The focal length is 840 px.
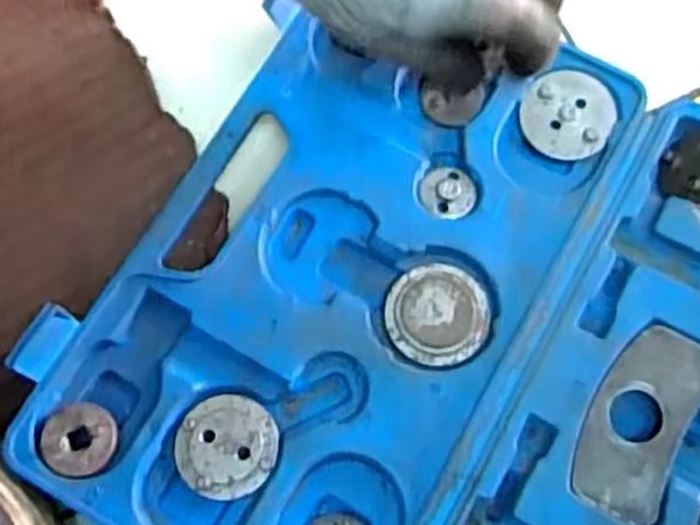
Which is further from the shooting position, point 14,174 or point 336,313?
point 14,174

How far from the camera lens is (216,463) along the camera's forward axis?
408 millimetres

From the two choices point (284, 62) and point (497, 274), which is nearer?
point (497, 274)

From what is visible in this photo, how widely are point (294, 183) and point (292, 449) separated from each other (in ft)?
0.457

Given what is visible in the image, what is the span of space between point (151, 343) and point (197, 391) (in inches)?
1.64

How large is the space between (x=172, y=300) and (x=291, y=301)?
0.204 feet

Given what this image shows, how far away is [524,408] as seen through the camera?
0.402 m

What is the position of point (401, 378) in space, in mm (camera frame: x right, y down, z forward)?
(26, 58, 417)

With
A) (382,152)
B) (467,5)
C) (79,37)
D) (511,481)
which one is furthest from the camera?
(79,37)

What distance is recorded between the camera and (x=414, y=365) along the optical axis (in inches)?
16.53

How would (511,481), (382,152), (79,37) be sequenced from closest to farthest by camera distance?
(511,481) → (382,152) → (79,37)

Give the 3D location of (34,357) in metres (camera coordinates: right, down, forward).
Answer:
(-0.153, 0.046, 0.413)

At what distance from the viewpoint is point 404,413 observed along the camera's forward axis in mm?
412

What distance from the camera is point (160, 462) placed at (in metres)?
0.417

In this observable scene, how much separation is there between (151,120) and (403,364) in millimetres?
207

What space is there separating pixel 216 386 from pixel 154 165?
0.140m

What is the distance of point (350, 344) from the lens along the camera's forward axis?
424mm

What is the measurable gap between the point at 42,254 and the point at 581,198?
29.9cm

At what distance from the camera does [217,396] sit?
42.2 centimetres

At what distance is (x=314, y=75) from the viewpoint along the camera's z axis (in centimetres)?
47.5

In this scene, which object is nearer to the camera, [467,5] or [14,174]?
[467,5]

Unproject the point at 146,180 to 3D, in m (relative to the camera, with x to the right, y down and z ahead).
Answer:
(-0.115, -0.047, 0.481)

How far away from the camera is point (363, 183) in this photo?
1.480 feet
